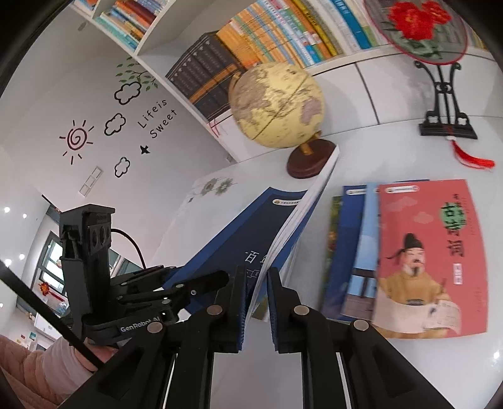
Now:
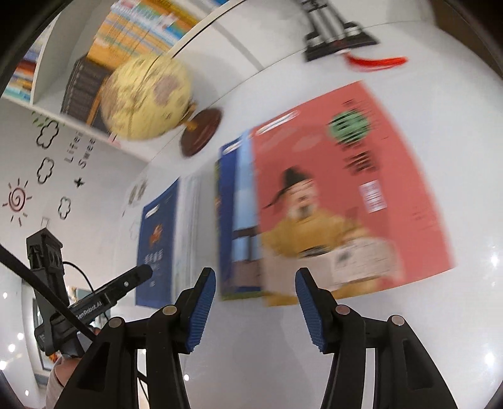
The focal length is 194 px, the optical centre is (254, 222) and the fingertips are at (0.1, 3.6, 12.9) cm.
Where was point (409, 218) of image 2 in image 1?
[472, 294]
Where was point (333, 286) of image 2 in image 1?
[421, 329]
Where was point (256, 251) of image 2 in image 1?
[369, 290]
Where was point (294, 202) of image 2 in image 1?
[410, 261]
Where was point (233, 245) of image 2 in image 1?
[350, 279]
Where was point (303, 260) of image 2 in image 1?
[405, 307]
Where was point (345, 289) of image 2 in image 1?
[427, 332]
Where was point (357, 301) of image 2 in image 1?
[431, 341]
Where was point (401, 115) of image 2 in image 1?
[483, 216]
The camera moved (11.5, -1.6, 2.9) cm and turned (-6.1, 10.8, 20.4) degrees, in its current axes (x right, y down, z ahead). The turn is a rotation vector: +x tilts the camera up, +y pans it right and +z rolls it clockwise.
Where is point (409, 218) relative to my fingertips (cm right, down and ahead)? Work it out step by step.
Same point in image 1: (472, 294)
Lens distortion: too large to triangulate
Depth ≈ 11.5 cm
Right of the camera ≈ 12.1 cm
Down from the camera ≈ -0.4 cm
From the fingertips = (right, down, depth) - fingertips = (12.1, -0.4, 11.5) - (0.1, 3.6, 12.9) = (12.0, -4.0, -1.4) cm
Would closing now pinch that exact spot? no
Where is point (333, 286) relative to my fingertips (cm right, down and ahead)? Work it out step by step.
Same point in image 1: (421, 329)
Lens distortion: too large to triangulate
Depth ≈ 13.8 cm
Right of the camera ≈ 6.2 cm
Down from the camera ≈ 5.0 cm
From the fingertips = (right, down, depth) - fingertips = (6.2, 5.0, 13.8) - (0.1, 3.6, 12.9) = (6.1, 1.4, 0.9) cm
Would closing now pinch that exact spot? no
